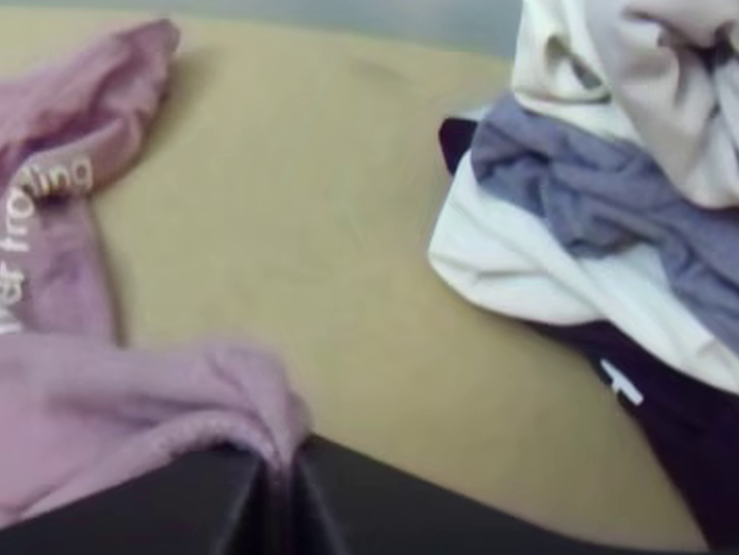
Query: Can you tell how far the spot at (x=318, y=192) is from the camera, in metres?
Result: about 0.356 m
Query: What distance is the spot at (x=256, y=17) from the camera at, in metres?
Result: about 0.495 m
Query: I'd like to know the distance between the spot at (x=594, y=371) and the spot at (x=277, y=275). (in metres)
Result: about 0.150 m
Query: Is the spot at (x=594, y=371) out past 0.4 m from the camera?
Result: no
